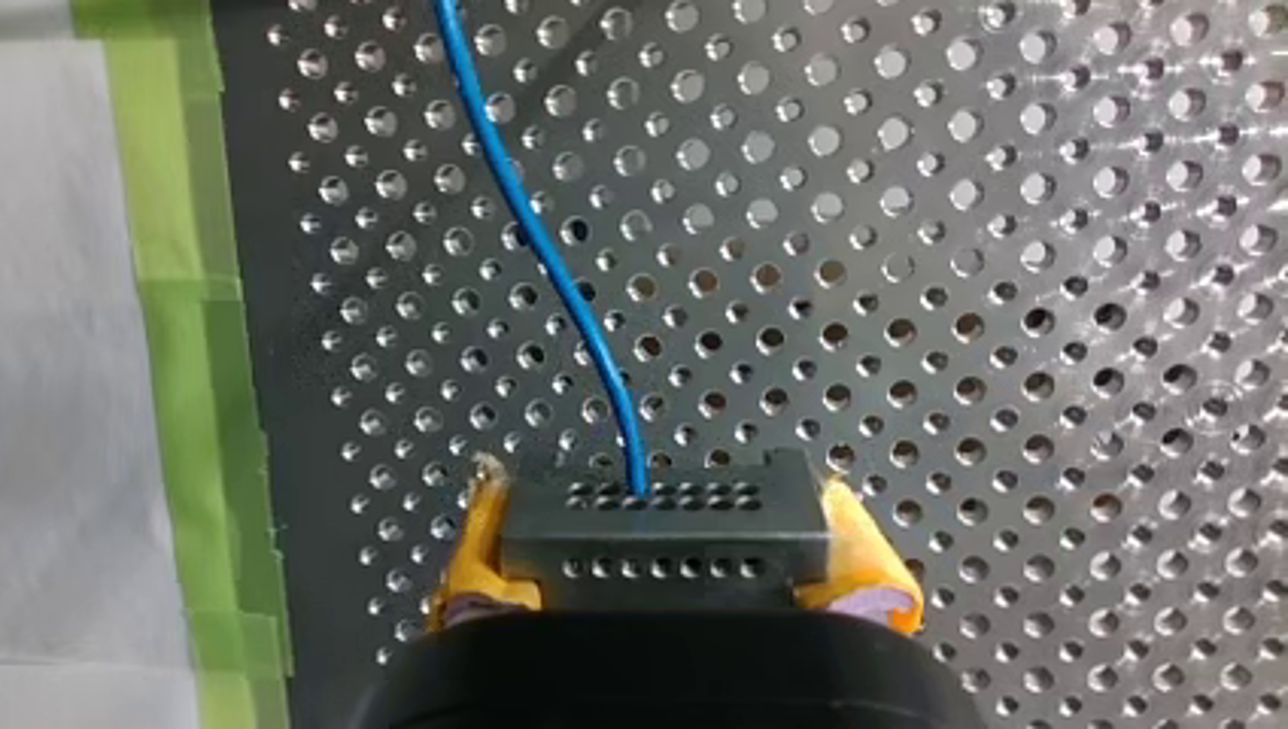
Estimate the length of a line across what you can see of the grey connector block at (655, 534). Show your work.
Physical span ≈ 4.3 cm
Opposite edges: (501, 542), (826, 526)
Span in the image = √((826 − 501)² + (542 − 526)²) = 325 px
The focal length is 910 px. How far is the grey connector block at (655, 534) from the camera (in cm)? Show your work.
Depth = focal length × physical span / span in the image = 910 × 4.3 / 325 = 12.0 cm
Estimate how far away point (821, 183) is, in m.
0.280
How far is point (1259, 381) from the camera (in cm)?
27.5
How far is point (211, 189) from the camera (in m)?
0.312
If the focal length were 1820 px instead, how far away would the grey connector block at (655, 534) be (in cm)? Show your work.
Depth = focal length × physical span / span in the image = 1820 × 4.3 / 325 = 24.1 cm
